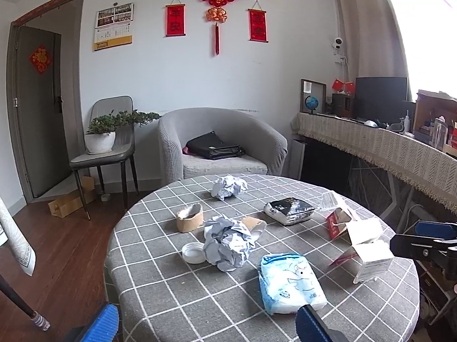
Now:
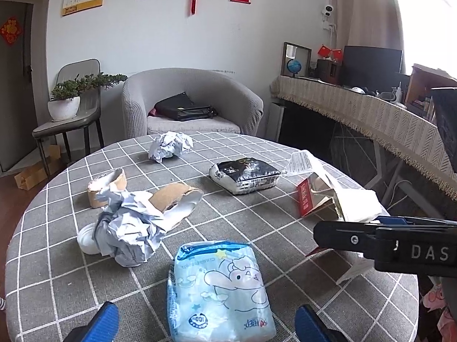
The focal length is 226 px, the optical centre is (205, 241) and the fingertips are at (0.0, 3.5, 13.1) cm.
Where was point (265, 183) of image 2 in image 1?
[305, 217]
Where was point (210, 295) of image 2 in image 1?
[286, 283]
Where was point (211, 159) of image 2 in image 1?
[261, 198]
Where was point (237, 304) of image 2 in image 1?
[303, 287]
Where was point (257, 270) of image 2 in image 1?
[311, 269]
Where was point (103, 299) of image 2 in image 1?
[213, 291]
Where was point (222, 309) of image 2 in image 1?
[295, 290]
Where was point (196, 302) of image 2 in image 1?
[279, 287]
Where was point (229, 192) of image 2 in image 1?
[280, 223]
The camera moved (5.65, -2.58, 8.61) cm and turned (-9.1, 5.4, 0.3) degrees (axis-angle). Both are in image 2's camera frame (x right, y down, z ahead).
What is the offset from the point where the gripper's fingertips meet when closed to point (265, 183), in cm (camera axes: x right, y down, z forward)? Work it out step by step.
Match in image 1: (305, 217)
Lens distortion: too large to triangulate
Depth by eye ~ 25.0 cm
Right of the camera ~ 7.0 cm
Down from the camera ~ -6.7 cm
From the fingertips = (right, down, depth) - fingertips = (7.0, -6.7, 25.0) - (0.0, 3.5, 13.1) = (7.0, -10.2, 11.9) cm
Would the fingertips close on that exact spot? no
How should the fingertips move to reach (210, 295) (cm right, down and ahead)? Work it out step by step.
Match in image 1: (286, 283)
Lens distortion: too large to triangulate
Depth by eye ~ 13.1 cm
Right of the camera = (x - centre x) * depth / focal length = (210 - 205) * 13.1 / 226 = 0.3 cm
Down from the camera = (y - centre y) * depth / focal length = (295 - 241) * 13.1 / 226 = 3.1 cm
From the fingertips = (right, down, depth) - fingertips = (0.3, 3.1, 13.1) - (0.0, 3.5, 13.1) = (0.3, -0.4, 0.0) cm
Would the fingertips close on that exact spot? yes
